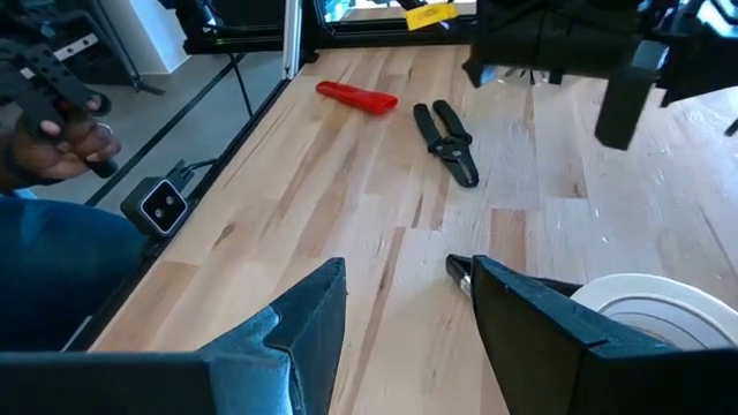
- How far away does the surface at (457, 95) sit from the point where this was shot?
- Looking through the camera, the surface at (457, 95) is about 505 mm away.
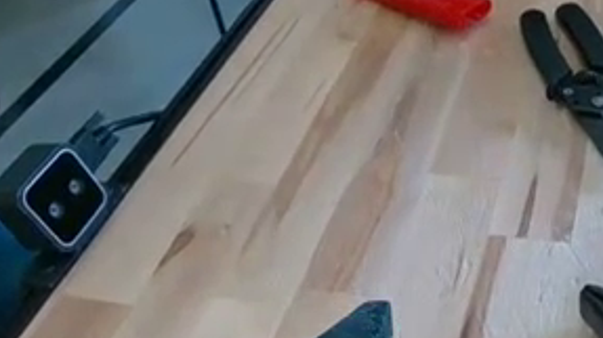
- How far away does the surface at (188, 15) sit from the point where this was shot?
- Looking through the camera, the surface at (188, 15) is about 2315 mm away.
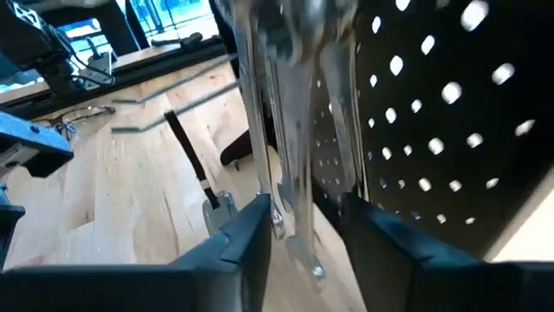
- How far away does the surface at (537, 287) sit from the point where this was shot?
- Looking through the camera, the surface at (537, 287) is about 35 mm away.
